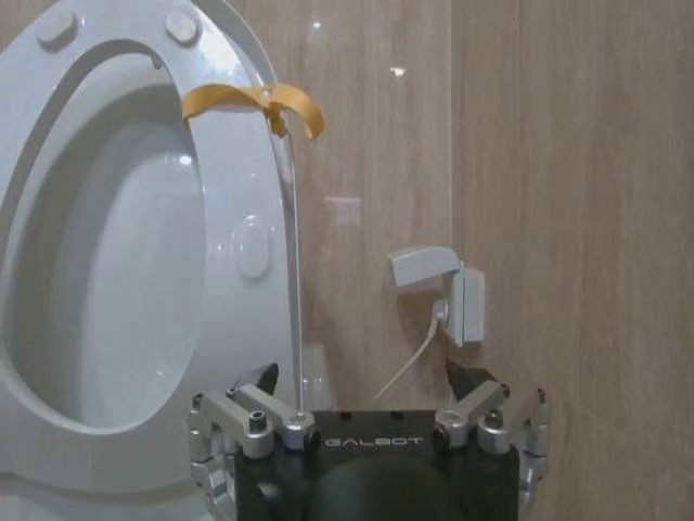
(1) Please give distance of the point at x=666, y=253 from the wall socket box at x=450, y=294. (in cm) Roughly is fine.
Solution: about 34 cm
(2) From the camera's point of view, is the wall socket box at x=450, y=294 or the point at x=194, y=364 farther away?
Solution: the wall socket box at x=450, y=294
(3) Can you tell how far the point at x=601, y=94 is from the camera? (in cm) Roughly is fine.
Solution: about 33 cm
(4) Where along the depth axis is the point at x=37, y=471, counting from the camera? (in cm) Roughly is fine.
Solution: about 32 cm
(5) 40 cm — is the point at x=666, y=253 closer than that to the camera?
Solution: yes
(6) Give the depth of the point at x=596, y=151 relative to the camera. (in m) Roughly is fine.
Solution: about 0.34 m
